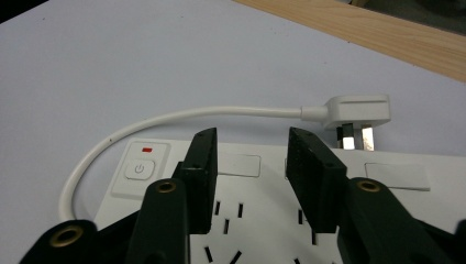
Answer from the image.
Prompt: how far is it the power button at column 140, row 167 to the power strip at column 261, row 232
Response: It's about 8.2 cm.

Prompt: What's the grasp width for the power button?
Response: Approximately 1.8 cm.

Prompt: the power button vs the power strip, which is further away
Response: The power button is further.

